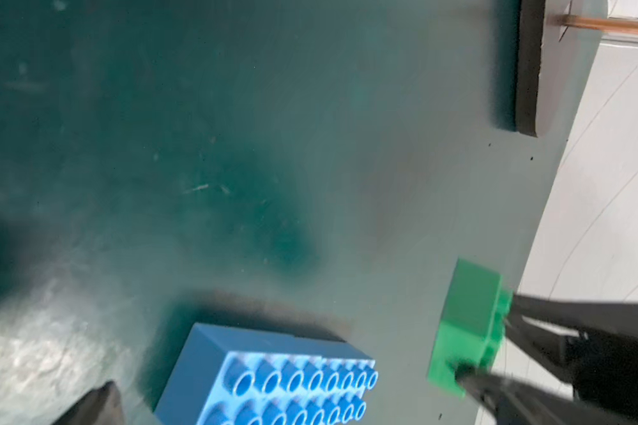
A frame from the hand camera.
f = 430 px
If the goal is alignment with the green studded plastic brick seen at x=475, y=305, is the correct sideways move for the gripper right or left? Right.
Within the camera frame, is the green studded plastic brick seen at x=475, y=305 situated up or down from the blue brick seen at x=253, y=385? Up.
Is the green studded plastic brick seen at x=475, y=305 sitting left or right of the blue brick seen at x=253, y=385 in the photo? Right.
